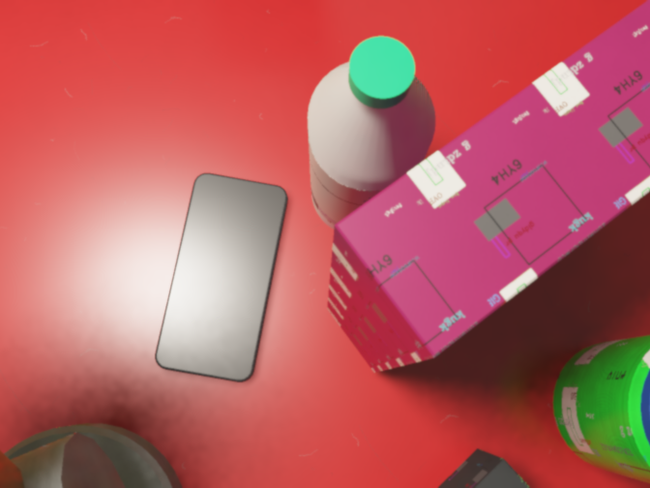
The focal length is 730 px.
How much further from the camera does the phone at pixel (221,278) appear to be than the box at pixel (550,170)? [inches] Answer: 10.4 in
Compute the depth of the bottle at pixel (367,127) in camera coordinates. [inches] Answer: 14.1 in
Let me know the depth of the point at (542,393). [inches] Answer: 20.2 in
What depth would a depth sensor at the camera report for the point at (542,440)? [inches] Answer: 20.0 in
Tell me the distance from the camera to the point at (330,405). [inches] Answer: 20.1 in
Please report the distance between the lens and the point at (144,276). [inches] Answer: 20.8 in
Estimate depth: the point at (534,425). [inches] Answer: 20.0 in
